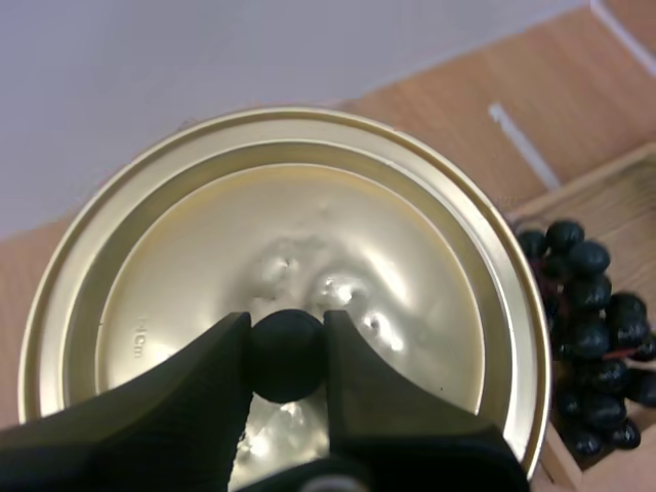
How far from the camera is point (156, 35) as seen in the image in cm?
34.1

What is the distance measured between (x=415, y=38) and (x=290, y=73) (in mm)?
117

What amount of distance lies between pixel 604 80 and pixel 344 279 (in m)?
0.355

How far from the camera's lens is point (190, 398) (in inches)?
3.00

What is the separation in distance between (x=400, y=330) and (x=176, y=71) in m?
0.298

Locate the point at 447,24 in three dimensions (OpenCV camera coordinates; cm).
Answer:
(10.2, -20.2, 36.2)

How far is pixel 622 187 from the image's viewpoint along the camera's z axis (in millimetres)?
308

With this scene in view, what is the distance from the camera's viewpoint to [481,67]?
0.354m

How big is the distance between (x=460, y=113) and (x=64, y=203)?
0.315 m

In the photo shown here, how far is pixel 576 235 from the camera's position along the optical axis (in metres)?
0.241

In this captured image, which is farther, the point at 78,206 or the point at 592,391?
the point at 78,206

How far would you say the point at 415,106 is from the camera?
335 millimetres

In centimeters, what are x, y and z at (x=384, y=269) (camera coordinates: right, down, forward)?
(1.9, 0.9, 15.2)

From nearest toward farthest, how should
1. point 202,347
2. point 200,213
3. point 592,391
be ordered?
point 202,347 < point 200,213 < point 592,391

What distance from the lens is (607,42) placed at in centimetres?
37.2

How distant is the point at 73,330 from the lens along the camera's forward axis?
139 millimetres

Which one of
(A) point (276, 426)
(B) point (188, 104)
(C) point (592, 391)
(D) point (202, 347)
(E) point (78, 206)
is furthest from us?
(B) point (188, 104)

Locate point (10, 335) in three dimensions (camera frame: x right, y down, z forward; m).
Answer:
(-0.208, 0.058, 0.253)

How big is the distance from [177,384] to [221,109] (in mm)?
285

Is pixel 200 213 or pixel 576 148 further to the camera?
pixel 576 148

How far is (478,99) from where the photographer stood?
341mm

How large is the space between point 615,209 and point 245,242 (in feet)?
0.954

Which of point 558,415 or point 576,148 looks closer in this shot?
point 558,415
